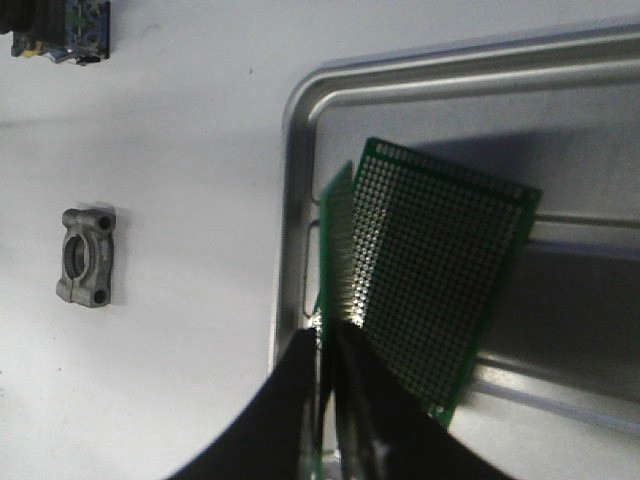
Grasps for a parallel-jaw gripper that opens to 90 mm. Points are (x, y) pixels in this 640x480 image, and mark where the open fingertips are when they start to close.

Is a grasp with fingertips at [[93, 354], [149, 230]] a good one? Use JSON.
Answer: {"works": false, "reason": "slips"}

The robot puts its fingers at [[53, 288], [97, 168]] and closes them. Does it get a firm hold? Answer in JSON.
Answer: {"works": false, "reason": "slips"}

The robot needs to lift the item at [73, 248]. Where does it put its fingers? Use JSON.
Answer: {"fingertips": [[69, 314], [115, 190]]}

